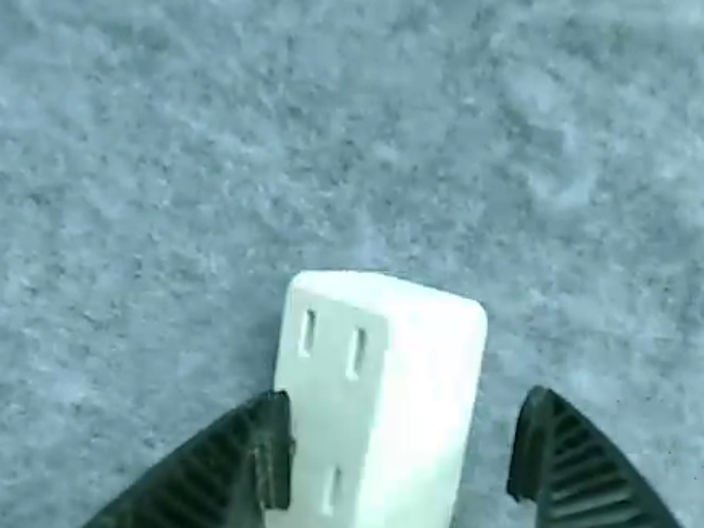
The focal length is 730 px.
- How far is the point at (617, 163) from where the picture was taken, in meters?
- 0.131 meters
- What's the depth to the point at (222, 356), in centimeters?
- 13.4 centimeters
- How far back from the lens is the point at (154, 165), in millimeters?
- 133 millimeters
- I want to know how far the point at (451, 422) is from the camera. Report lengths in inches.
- 4.3 inches
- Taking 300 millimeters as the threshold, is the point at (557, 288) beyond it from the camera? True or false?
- False
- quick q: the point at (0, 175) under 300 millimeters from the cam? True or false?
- True
